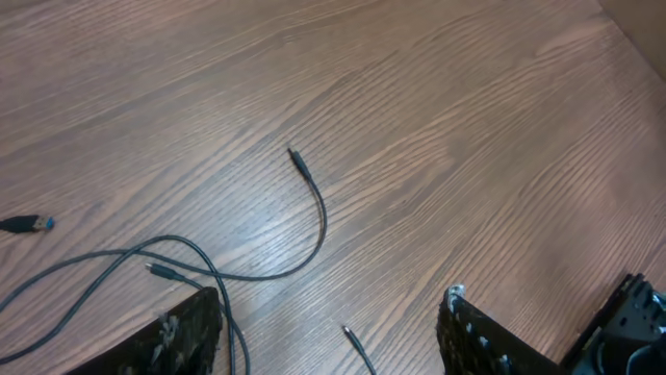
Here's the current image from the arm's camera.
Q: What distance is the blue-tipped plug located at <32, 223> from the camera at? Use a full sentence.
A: The distance from the camera to the blue-tipped plug located at <32, 223> is 336 millimetres.
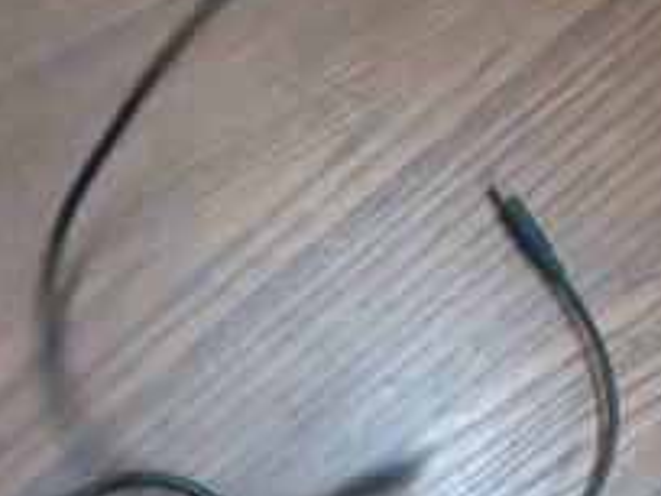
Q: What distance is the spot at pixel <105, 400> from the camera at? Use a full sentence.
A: The distance from the camera to the spot at pixel <105, 400> is 420 millimetres.
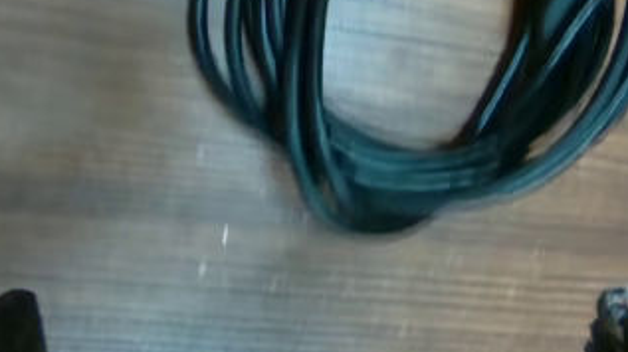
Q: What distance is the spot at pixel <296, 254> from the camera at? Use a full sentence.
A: The distance from the camera to the spot at pixel <296, 254> is 184 millimetres.
